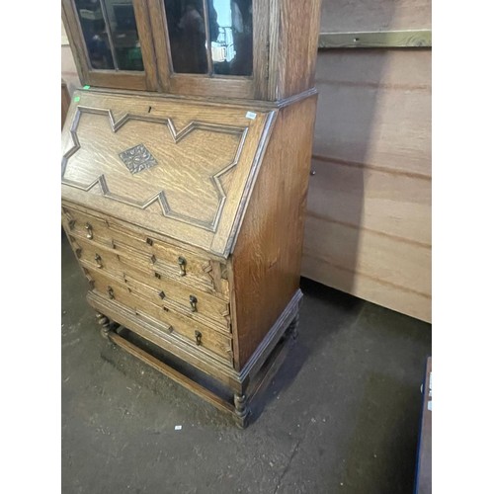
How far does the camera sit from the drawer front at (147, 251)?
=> 1.49 m
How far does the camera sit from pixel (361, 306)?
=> 2.29 m
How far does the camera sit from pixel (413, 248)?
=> 1.92 m
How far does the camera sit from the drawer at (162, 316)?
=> 1.70 m
